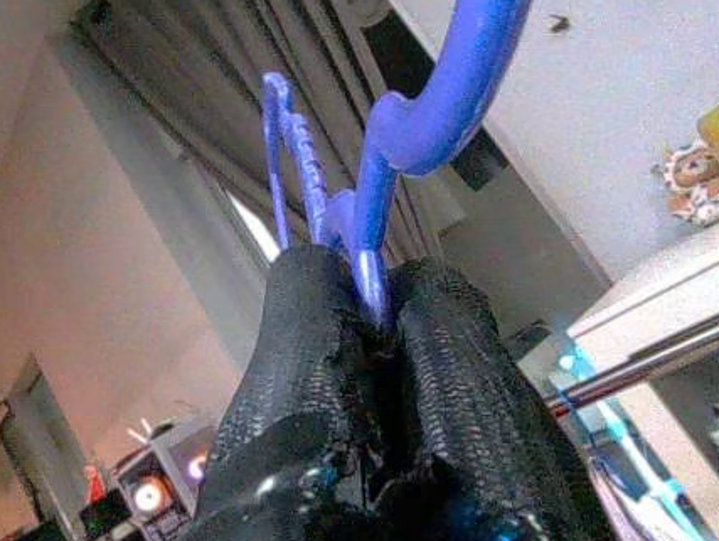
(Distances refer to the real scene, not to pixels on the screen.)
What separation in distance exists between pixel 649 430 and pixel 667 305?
199 millimetres

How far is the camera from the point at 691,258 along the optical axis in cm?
101.7

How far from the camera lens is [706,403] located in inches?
44.31

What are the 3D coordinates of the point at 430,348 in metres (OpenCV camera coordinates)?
(0.007, 0.008, 0.072)

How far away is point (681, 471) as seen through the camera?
1.073 m

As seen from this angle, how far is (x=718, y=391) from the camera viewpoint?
1137 mm

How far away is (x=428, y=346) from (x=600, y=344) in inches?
42.41

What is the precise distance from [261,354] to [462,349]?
0.068 ft

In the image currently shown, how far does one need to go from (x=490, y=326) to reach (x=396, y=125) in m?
0.025

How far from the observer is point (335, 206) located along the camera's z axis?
9.0 cm

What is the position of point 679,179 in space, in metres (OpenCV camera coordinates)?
(0.547, -0.158, 1.188)

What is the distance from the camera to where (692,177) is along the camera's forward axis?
1167 mm

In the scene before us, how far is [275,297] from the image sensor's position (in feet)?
0.263

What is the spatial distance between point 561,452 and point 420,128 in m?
0.034

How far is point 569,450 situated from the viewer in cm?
6.8

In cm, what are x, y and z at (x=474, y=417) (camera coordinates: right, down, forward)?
(1.0, 1.3, 6.5)

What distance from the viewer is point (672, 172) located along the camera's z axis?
47.08 inches
